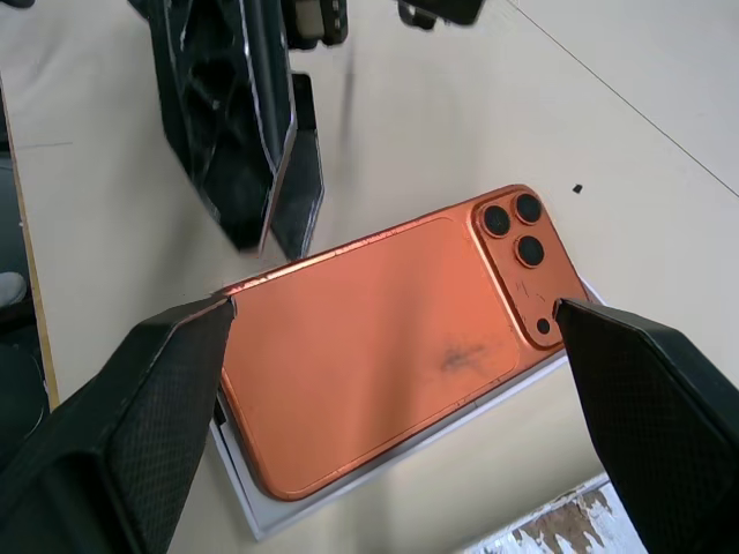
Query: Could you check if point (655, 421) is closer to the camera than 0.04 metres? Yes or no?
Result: No
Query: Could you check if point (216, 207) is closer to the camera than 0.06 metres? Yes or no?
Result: No
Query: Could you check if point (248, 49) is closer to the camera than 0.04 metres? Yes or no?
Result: No
